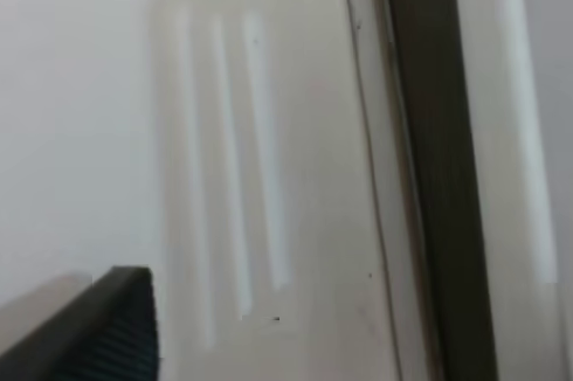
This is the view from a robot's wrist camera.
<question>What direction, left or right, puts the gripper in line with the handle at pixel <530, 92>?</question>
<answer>right</answer>
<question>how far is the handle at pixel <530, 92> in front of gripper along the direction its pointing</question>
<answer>1.3 cm</answer>
